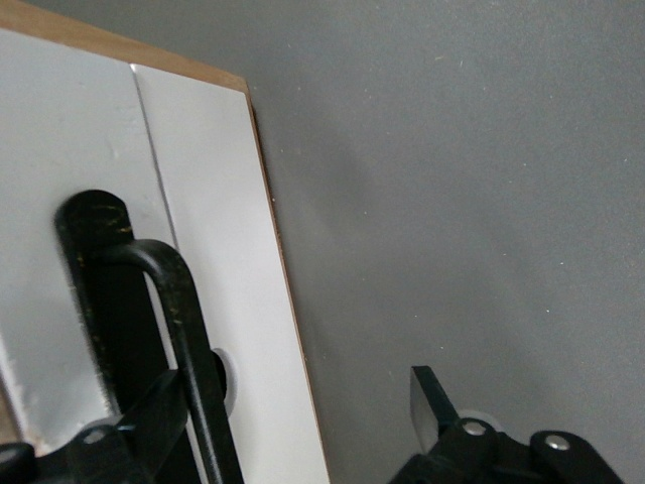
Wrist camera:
- How much lateral travel brings the tool tip in line with the handle at (186,323)? I need it in metres.
- 0.036 m to the left or so.
- Teleop check: in the wrist view, should I jog up or down to line up with the handle at (186,323), and how far? I need it in metres.
- You need 0.039 m up.
